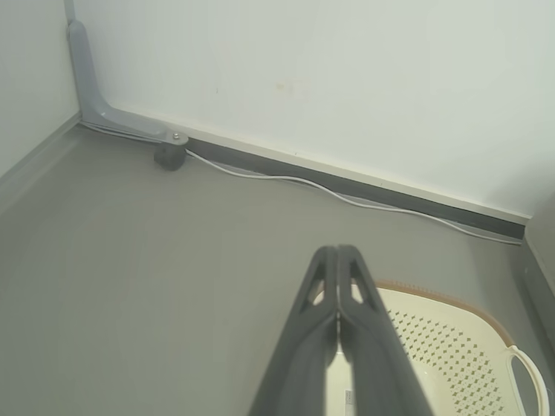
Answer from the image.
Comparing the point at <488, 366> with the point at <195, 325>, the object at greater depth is the point at <195, 325>.
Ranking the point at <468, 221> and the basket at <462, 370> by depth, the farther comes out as the point at <468, 221>.
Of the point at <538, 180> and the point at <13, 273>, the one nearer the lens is the point at <13, 273>.
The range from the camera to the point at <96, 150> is 84.6 cm.
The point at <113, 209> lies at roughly 72.7 cm from the camera.
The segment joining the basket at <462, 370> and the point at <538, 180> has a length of 53.0 cm.
